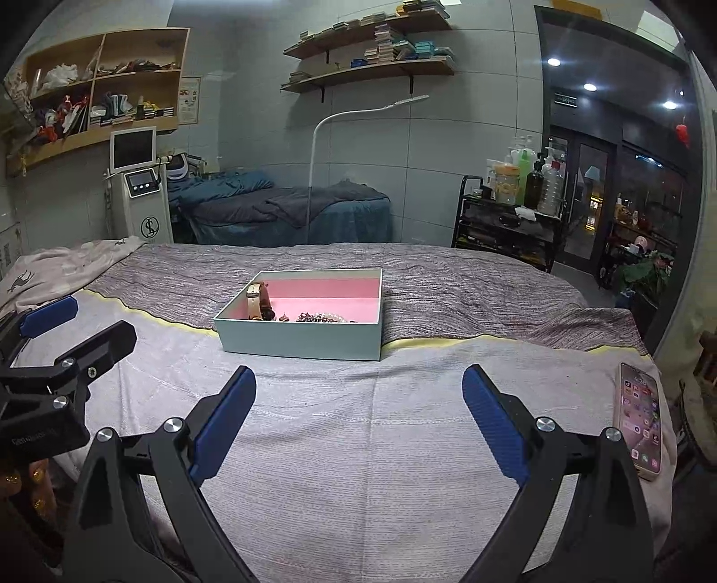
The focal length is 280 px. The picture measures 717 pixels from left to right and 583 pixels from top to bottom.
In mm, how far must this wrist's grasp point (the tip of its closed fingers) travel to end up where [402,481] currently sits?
113

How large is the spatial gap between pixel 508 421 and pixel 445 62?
150.1 centimetres

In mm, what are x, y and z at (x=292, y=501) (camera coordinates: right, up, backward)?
(-46, -151, -150)

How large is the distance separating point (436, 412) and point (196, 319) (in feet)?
1.265

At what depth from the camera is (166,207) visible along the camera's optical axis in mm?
1439

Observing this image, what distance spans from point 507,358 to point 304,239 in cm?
101.2

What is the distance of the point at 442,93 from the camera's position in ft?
3.821

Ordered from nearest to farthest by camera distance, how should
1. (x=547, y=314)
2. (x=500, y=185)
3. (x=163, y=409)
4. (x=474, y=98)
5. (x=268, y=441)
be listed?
(x=268, y=441), (x=163, y=409), (x=547, y=314), (x=500, y=185), (x=474, y=98)

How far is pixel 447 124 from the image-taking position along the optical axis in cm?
123.2

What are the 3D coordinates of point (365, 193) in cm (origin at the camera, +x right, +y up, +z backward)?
(3.9, 48.5, -133.5)

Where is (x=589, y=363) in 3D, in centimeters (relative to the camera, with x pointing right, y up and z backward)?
(28.6, -9.0, -24.0)

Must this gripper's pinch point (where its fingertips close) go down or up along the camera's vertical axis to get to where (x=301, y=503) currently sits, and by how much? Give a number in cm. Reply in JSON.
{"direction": "down", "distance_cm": 11.5}

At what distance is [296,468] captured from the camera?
0.578 ft

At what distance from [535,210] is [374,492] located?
908mm

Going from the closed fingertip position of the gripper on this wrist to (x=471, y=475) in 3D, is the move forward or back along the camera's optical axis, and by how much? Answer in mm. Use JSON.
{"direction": "forward", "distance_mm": 31}

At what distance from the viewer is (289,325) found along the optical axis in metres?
0.292

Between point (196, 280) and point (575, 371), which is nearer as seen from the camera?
point (575, 371)

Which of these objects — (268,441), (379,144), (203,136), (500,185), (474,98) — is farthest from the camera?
(203,136)

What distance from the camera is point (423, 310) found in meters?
0.395

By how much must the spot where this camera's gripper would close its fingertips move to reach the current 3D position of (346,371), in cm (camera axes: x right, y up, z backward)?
(-1.2, -4.7, -14.3)

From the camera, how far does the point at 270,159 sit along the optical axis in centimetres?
213.3

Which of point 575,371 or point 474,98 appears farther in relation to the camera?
point 474,98

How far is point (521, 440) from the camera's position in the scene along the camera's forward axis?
6.1 centimetres

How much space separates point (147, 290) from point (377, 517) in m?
0.605

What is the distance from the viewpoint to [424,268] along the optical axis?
0.509 metres

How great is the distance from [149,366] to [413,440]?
0.332 metres

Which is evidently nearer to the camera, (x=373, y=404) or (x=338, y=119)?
(x=373, y=404)
